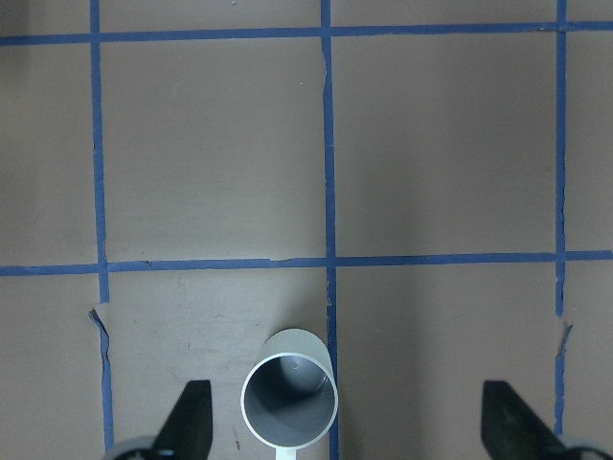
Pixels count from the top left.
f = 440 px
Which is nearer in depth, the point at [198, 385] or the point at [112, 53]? The point at [198, 385].
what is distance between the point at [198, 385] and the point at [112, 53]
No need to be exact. 43 centimeters.
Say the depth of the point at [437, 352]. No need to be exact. 47 centimeters.
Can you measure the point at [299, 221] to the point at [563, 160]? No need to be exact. 28 centimeters.
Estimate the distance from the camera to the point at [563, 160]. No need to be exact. 46 centimeters.
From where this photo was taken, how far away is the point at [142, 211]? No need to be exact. 47 centimeters.
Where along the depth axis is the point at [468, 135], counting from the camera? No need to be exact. 46 centimeters.
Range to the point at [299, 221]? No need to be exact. 47 centimeters.
